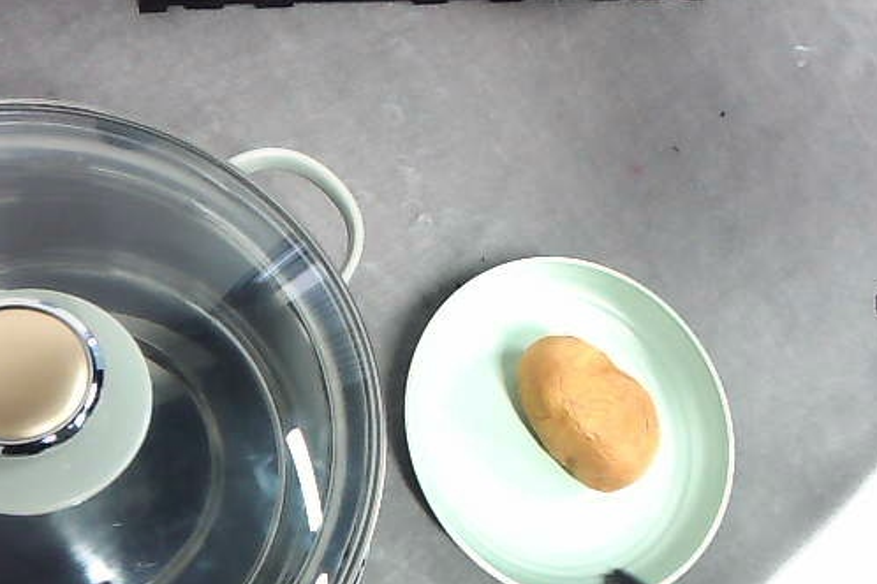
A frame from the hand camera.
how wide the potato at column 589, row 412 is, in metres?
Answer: I'd put it at 0.059 metres.
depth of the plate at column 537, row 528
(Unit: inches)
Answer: Looks like 18.0 inches.
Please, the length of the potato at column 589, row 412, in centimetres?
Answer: It's 9.3 centimetres long.
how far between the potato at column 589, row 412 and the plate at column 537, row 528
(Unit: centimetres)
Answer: It comes to 7.5 centimetres.
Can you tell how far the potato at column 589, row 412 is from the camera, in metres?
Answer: The depth is 0.433 metres.
